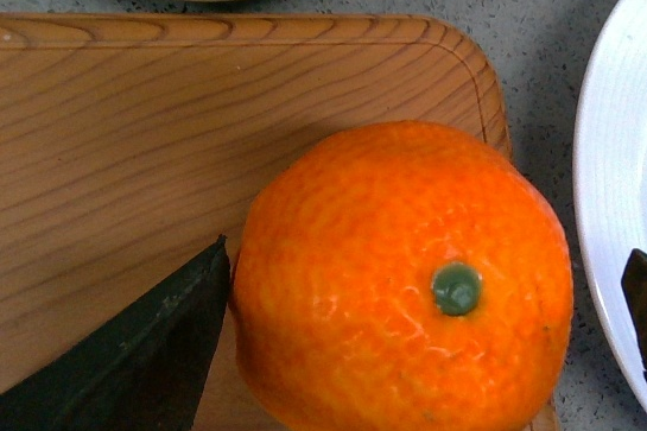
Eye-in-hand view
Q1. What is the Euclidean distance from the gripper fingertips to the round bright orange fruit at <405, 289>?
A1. approx. 2.7 cm

